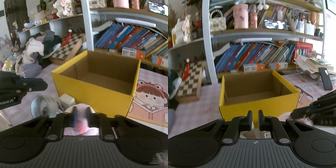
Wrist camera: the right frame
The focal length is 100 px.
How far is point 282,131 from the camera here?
0.067 meters

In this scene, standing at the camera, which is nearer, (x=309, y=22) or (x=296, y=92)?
(x=296, y=92)

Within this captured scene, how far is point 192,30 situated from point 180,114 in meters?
0.512

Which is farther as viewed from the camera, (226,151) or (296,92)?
(296,92)

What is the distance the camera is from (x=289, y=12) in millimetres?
561

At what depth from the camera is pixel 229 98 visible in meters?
0.459

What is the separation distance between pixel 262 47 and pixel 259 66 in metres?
0.145

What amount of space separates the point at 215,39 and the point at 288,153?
2.851 feet

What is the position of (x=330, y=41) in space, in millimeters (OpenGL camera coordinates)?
(847, 483, -712)

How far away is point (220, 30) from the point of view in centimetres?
48.7

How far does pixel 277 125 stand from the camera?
0.077m

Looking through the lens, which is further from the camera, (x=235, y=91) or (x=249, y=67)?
(x=249, y=67)

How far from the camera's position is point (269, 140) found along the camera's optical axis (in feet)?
0.190

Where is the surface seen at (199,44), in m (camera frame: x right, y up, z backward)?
(-0.467, 0.355, -0.713)

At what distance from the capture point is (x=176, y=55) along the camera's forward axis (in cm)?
68.5

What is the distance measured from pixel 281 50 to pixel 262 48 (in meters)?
0.159

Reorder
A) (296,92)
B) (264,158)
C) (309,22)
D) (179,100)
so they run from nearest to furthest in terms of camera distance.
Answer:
(264,158)
(296,92)
(179,100)
(309,22)

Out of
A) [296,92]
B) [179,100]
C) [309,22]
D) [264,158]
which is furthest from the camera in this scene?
[309,22]

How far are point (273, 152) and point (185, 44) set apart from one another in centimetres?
67.2

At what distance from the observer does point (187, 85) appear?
44.8 centimetres

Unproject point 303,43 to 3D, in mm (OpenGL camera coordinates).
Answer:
(464, 374, -740)

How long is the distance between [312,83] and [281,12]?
552mm

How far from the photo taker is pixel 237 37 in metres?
0.739
